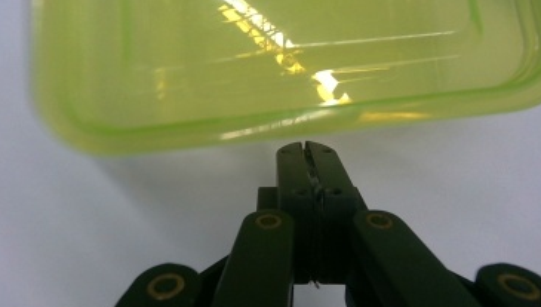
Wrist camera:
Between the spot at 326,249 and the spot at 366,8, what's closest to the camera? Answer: The spot at 326,249.
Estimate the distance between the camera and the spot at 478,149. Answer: It's 13.4 cm away.
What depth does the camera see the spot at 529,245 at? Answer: Its depth is about 12.8 cm.
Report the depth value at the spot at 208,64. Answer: The camera is 14.1 cm from the spot at 208,64.
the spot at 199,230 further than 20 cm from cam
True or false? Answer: false
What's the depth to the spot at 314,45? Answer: 13.8 cm from the camera.
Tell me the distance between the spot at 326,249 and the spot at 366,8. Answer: Around 10.9 cm.
